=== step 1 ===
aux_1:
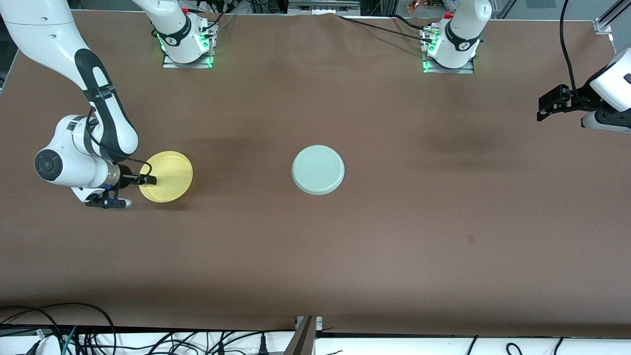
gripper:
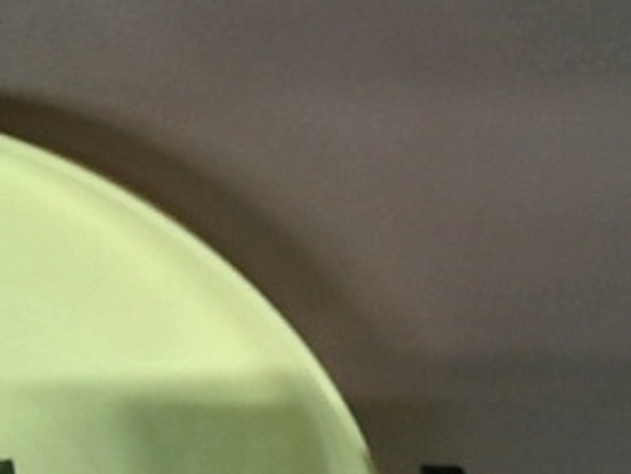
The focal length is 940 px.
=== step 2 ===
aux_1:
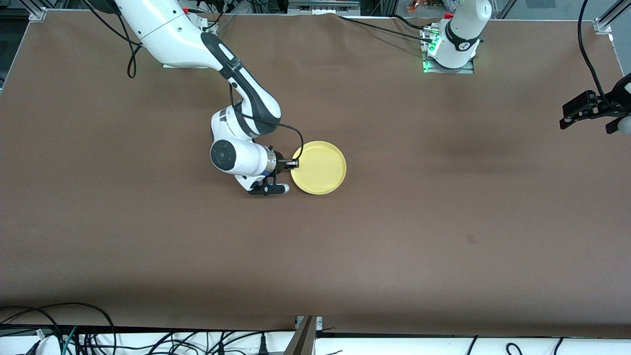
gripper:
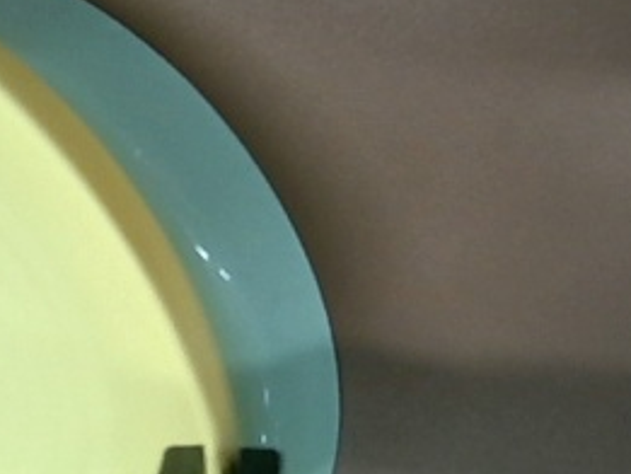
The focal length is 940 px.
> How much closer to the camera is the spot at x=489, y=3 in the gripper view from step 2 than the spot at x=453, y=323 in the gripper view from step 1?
2.5cm.
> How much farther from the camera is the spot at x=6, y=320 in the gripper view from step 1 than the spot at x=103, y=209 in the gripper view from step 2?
2.3cm.
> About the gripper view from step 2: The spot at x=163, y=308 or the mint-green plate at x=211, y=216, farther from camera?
The mint-green plate at x=211, y=216.
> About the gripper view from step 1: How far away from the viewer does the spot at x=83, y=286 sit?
16.3cm.
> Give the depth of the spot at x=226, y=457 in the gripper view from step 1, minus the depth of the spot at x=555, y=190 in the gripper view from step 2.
2.5cm.
